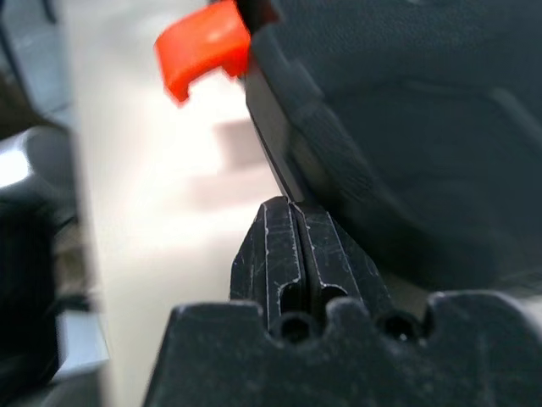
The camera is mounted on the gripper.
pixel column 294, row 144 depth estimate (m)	0.10
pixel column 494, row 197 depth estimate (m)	0.09
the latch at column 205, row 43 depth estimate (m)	0.12
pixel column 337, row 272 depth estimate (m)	0.06
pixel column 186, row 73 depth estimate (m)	0.12
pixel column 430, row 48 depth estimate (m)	0.11
